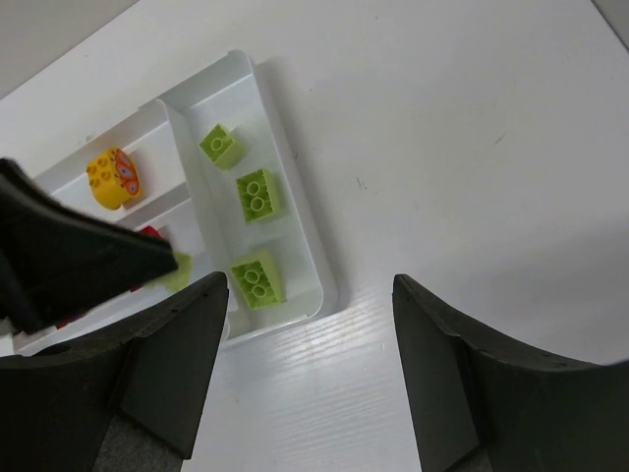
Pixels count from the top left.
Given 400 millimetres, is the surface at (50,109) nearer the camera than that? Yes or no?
No

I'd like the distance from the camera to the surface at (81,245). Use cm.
22.1 centimetres

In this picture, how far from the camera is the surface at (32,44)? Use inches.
19.1 inches

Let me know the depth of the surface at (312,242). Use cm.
34.0 centimetres

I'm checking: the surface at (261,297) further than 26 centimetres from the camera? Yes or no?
Yes

